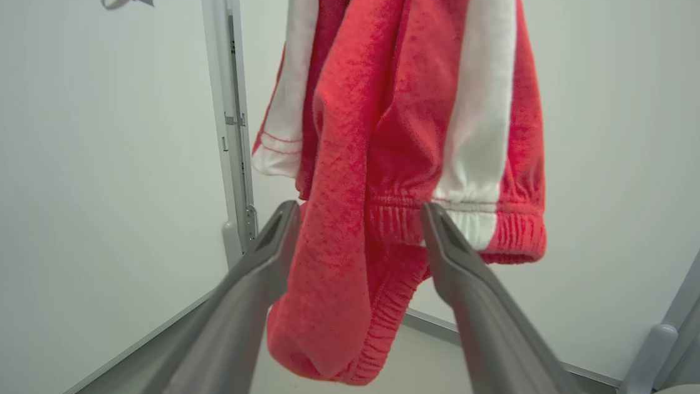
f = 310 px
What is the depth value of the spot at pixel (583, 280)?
54.6 centimetres
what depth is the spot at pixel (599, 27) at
42.1 centimetres
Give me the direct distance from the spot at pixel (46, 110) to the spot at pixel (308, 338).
52.2 centimetres
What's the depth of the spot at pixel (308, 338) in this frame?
13.5 centimetres
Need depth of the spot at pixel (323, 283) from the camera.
13.1 centimetres
